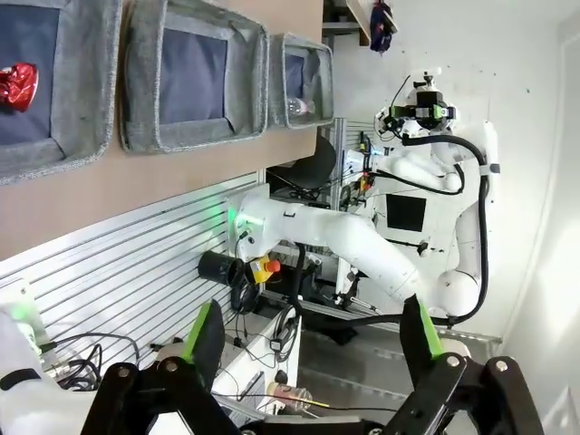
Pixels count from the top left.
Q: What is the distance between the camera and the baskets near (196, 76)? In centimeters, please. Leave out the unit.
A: 51.1
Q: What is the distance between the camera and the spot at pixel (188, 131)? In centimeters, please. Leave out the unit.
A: 52.8
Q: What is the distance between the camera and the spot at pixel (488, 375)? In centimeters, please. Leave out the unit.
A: 8.5
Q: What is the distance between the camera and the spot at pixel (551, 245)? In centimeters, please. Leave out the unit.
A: 252.7
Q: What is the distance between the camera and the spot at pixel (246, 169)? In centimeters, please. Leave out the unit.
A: 72.8
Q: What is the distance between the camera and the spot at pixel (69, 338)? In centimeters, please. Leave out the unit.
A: 49.3
